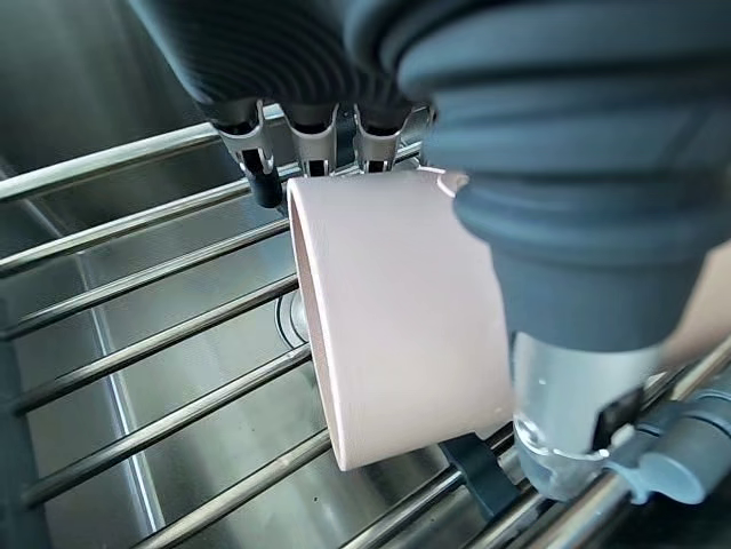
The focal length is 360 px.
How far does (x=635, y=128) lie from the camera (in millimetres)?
42

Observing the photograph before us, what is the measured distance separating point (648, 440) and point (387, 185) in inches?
3.62

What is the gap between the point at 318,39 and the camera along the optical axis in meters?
0.063

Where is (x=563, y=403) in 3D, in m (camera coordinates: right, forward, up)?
(0.035, 0.067, -0.020)

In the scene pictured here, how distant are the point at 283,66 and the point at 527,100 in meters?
0.048

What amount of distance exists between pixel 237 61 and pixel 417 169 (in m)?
0.053

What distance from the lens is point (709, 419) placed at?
0.086 m

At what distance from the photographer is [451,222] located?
8.9 cm

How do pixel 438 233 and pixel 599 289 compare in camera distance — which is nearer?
pixel 599 289

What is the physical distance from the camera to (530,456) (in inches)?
3.12

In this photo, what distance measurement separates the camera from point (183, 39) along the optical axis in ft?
0.211

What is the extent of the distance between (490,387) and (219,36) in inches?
3.60

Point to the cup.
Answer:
(400, 309)

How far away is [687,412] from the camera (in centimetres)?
9.1

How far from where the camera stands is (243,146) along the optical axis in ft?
0.457

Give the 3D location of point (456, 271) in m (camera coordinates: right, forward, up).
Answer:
(0.020, 0.084, 0.006)
